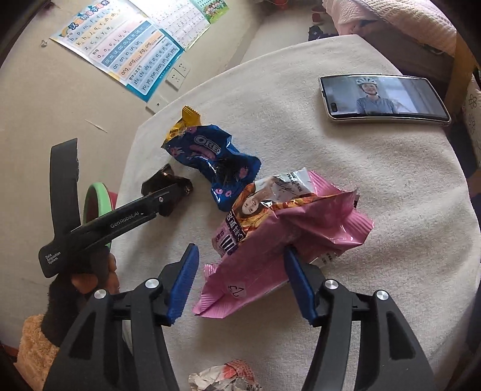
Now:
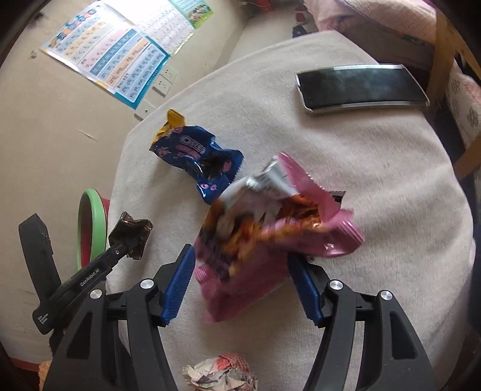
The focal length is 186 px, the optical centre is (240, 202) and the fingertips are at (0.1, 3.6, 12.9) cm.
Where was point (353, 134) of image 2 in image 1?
[376, 148]
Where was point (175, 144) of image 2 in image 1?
[189, 144]
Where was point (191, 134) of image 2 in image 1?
[207, 134]
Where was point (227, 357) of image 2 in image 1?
[234, 366]
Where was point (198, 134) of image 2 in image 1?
[214, 133]
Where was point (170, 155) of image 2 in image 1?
[183, 155]
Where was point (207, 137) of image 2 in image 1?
[223, 137]
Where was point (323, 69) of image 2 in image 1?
[346, 74]
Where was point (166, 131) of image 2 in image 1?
[179, 129]
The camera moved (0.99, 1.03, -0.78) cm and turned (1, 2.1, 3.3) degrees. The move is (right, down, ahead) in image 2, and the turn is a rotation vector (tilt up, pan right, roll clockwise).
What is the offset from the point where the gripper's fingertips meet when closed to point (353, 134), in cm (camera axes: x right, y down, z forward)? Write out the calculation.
Same point in image 1: (376, 148)
Lens distortion: too large to triangulate
Estimated depth ≈ 14.6 cm
Right of the camera ≈ 10.8 cm
Down from the camera ≈ -6.5 cm
Offset = (right, down, depth) - fingertips = (10.8, -6.5, 14.6) - (0.1, 3.6, 12.9) = (10.7, -10.1, 1.7) cm
Between the fingers? no
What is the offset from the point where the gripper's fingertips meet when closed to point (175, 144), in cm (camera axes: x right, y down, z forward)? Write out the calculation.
Same point in image 1: (189, 144)
Lens distortion: small
Without the rotation = (189, 144) rotated by (-1, -2.1, -3.3) degrees = (179, 150)
Parallax in y = 150 - 144 = 6 px, too small to triangulate
Estimated depth ≈ 20.5 cm
Right of the camera ≈ -7.8 cm
Down from the camera ≈ -6.9 cm
Offset = (right, down, depth) - fingertips = (-7.8, -6.9, 20.5) - (0.1, 3.6, 12.9) = (-7.9, -10.5, 7.6) cm
Between the fingers? no
